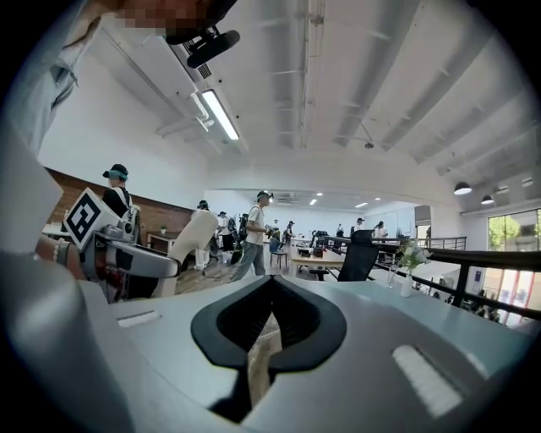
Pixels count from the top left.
Q1. Determine the distance from the point at [159, 182] to the point at [275, 156]. Use m.
A1. 3.01 meters

Q2. Quick sanity check: the point at [308, 134] more than 2 meters out from the camera?
A2. Yes

Q3. What's the 3D distance the point at [308, 134] to the point at [272, 243]? Use m.
A3. 3.14 meters

Q4. What's the distance from my viewpoint to the point at [272, 243]? Use m.
A4. 3.63 meters

Q5. Given the point at [187, 139] and the point at [159, 182], return the one closer to the camera.
A5. The point at [159, 182]

Q6. If I'm looking through this camera, how far away is the point at [275, 156]? Use m.
A6. 3.49 meters

